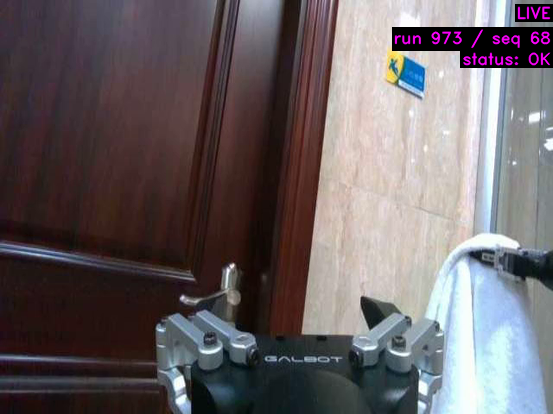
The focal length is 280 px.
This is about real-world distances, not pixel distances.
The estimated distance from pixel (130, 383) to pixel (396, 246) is 0.599 metres.
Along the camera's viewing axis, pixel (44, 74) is 0.488 metres out.
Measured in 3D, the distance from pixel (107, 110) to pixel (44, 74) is 0.104 metres.
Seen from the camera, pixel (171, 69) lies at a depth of 0.568 metres.
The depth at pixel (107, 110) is 0.525 metres.
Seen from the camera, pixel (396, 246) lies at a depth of 0.651 metres.
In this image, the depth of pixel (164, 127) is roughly 0.562 metres.
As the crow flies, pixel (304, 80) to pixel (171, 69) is 0.272 metres.
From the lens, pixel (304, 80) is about 0.563 metres away.
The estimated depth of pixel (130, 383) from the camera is 0.530 metres.
